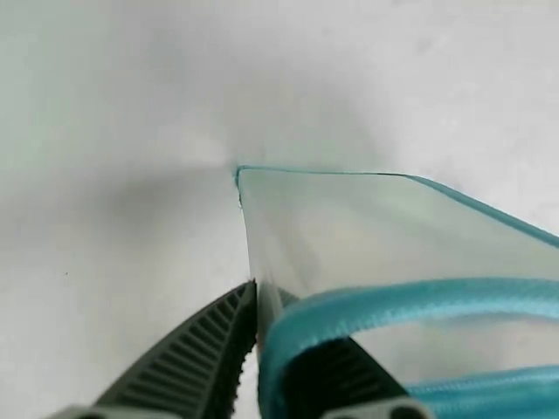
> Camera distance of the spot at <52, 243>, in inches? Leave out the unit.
11.4
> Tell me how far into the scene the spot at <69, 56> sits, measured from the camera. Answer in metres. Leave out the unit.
0.313
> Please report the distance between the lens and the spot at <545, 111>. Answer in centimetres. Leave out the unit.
35.1
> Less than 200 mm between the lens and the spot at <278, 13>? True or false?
False
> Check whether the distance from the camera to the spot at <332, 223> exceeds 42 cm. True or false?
False
